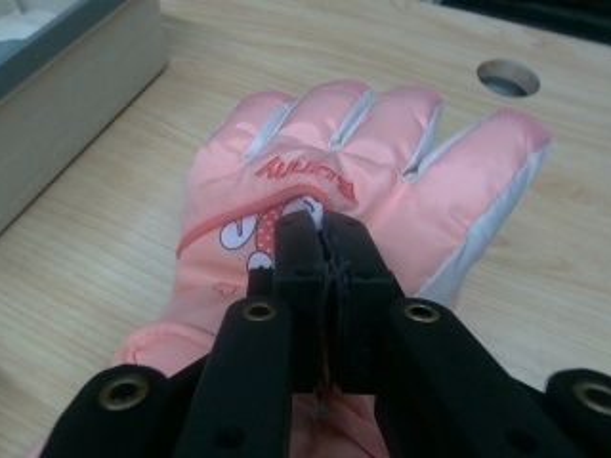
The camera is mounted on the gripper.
Checking the spot at (x=77, y=374) against the spot at (x=371, y=31), the one with less depth is the spot at (x=77, y=374).
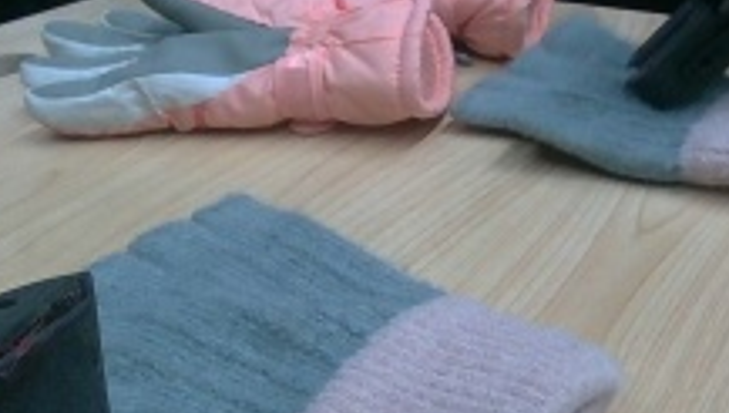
Checking the spot at (x=78, y=209) against the spot at (x=240, y=230), the one with less depth is the spot at (x=240, y=230).
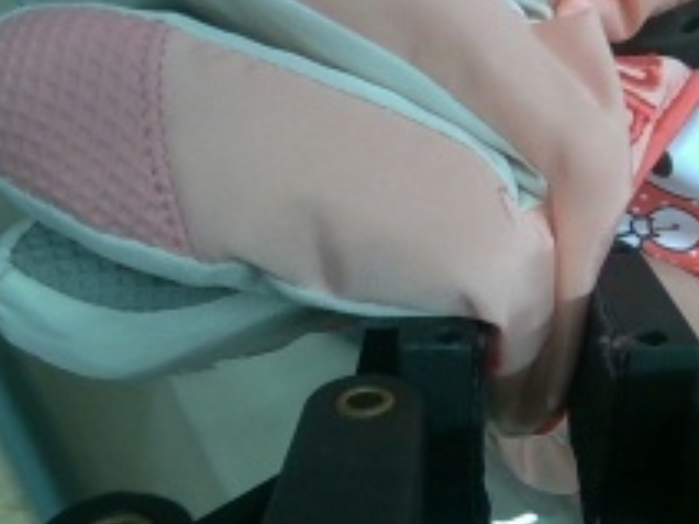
Checking the spot at (x=314, y=212) against the spot at (x=163, y=472), the one with less depth is the spot at (x=314, y=212).
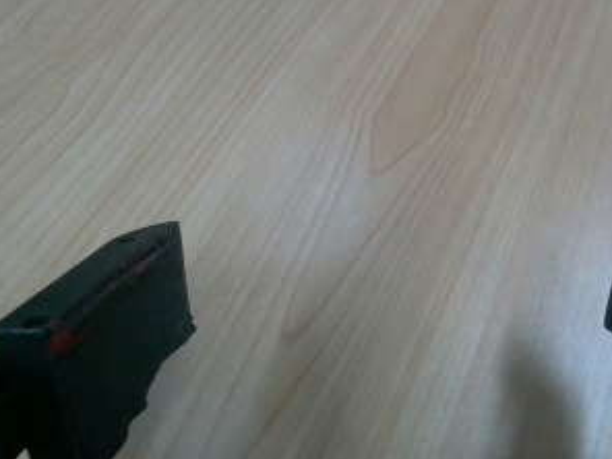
Checking the spot at (x=385, y=216) against the spot at (x=116, y=445), the one with less depth is the spot at (x=116, y=445).
